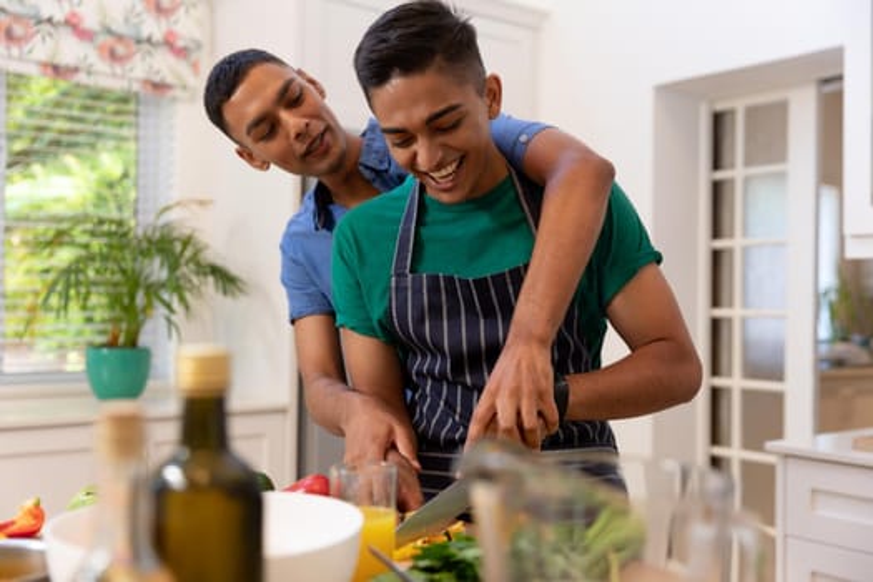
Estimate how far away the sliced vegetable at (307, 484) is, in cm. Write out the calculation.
Endpoints: (285, 488), (330, 494)
Real size: about 5.2 cm
Size in pixels = sqrt((330 - 285)^2 + (494 - 488)^2) = 45 px
Focal length: about 950 px
Depth = focal length * real size / size in pixels = 950 * 5.2 / 45 = 109.8 cm
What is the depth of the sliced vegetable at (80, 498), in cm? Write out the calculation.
Endpoints: (67, 505), (96, 496)
Real size: about 3.4 cm
Size in pixels = sqrt((96 - 67)^2 + (505 - 496)^2) = 30 px
Depth = focal length * real size / size in pixels = 950 * 3.4 / 30 = 107.7 cm
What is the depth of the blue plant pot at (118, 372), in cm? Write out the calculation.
Endpoints: (85, 371), (149, 371)
Real size: about 20.2 cm
Size in pixels = 149 - 85 = 64 px
Depth = focal length * real size / size in pixels = 950 * 20.2 / 64 = 299.8 cm
